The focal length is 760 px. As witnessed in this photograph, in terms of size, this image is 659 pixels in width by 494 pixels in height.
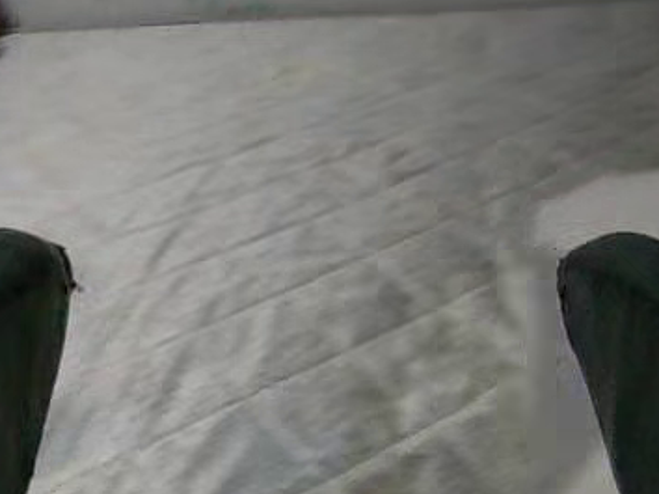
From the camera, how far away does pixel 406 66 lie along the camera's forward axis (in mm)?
1092

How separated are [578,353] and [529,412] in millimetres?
475

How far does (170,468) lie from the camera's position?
1.728 ft

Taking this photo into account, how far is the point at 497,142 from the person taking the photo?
880mm

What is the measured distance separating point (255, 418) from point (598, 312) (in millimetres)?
488

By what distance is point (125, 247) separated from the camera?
76.6 centimetres

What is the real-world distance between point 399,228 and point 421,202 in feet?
0.17

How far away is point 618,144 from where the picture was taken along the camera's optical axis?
85.3cm

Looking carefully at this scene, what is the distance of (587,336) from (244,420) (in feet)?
1.59

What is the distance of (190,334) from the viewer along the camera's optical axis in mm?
644

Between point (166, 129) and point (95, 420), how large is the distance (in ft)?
1.68

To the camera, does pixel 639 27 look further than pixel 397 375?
Yes

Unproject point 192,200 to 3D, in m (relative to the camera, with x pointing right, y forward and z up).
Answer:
(-0.152, 0.831, 0.052)

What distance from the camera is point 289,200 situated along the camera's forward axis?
2.672 feet

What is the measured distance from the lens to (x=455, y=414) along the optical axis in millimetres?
558

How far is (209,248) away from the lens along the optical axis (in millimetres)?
751

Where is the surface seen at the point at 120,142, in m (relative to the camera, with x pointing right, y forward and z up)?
(-0.275, 0.971, 0.137)

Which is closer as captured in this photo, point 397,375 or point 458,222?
point 397,375

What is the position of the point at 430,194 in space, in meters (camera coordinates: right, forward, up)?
(0.104, 0.803, 0.055)

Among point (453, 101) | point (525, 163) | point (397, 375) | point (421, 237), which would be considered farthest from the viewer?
point (453, 101)

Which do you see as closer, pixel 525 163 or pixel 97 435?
pixel 97 435

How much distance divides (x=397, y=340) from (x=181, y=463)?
198mm

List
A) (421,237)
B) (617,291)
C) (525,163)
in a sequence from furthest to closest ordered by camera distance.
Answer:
(525,163)
(421,237)
(617,291)
